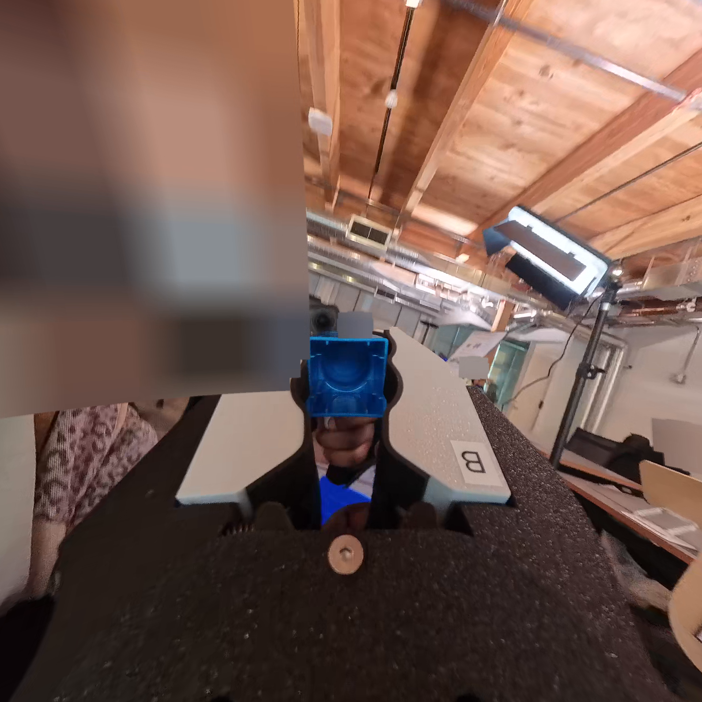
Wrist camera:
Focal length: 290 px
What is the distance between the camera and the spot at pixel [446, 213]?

15.2 ft, roughly.

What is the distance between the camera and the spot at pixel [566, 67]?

7.1 ft, roughly.

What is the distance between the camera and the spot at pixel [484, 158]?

10.7 ft, roughly.

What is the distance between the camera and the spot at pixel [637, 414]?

14.7 ft, roughly.

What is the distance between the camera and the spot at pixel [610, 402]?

16.2 ft, roughly.

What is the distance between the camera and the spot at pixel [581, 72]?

7.1 ft, roughly.

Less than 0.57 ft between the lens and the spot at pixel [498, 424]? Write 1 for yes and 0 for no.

1

